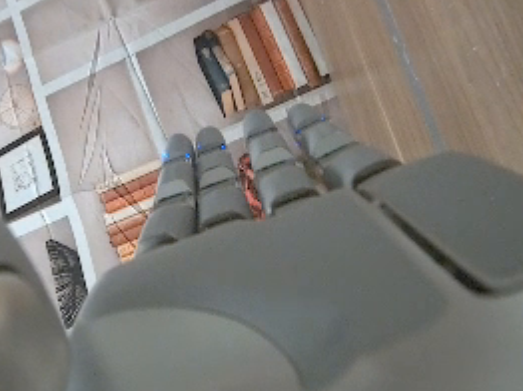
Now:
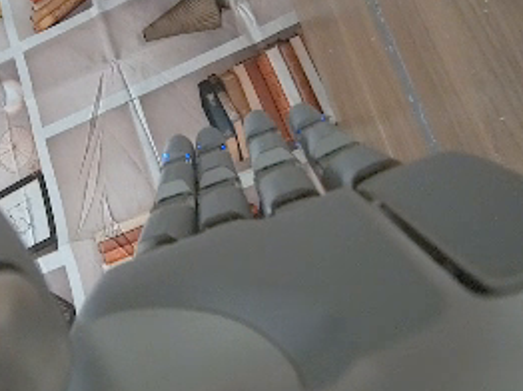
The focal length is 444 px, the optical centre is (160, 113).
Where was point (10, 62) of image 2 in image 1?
[8, 22]
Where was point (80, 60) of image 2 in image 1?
[77, 18]
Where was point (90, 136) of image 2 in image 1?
[89, 93]
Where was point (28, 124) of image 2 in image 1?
[28, 83]
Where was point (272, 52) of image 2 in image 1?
[266, 6]
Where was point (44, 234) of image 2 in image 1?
[47, 186]
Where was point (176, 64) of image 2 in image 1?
[172, 20]
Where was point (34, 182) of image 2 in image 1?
[36, 138]
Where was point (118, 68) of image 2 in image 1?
[115, 26]
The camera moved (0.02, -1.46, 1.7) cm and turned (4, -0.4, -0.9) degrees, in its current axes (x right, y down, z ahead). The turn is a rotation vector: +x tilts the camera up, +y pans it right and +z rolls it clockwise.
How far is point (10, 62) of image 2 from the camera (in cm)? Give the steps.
Match in image 1: (8, 22)
Lens distortion: small, but non-square pixels can throw off triangulation
Depth: about 73.4 cm
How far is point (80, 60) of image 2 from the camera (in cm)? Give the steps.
Match in image 1: (77, 18)
Lens distortion: small, but non-square pixels can throw off triangulation
Depth: about 70.1 cm
